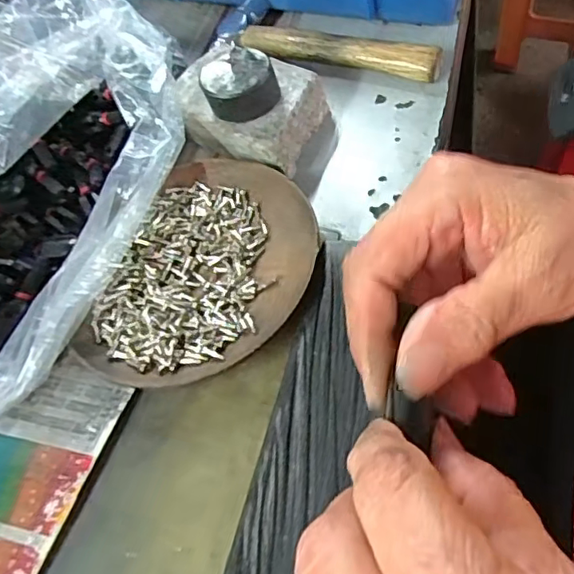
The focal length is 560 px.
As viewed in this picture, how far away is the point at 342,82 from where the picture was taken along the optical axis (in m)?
0.332

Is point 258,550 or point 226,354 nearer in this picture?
point 258,550

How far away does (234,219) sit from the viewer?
0.284 m

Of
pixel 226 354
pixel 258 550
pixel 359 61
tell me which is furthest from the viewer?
pixel 359 61

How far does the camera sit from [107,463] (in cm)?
25.6

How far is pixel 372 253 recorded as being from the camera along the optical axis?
0.177 m

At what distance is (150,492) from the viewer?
0.245m

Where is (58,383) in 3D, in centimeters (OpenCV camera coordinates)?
(-9.3, 3.6, 27.6)

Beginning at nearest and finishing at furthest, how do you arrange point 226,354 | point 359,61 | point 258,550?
point 258,550 < point 226,354 < point 359,61

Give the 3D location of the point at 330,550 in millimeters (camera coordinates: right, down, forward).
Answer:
(12, 58, 142)

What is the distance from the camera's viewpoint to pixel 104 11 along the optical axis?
0.313 meters

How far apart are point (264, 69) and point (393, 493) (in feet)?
0.710

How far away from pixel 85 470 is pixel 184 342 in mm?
56

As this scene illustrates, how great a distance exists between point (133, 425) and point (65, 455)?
0.025m

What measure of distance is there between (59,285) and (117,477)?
0.084 m

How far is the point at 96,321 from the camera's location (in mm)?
270

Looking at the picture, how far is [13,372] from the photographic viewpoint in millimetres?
256

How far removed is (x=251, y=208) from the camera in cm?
28.4

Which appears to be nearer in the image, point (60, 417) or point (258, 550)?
point (258, 550)

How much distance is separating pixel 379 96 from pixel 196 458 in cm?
21.2

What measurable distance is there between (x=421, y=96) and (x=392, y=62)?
0.027 m

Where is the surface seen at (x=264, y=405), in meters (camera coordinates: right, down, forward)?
(-0.006, 0.045, 0.248)

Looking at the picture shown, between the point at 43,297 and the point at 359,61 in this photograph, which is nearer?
the point at 43,297
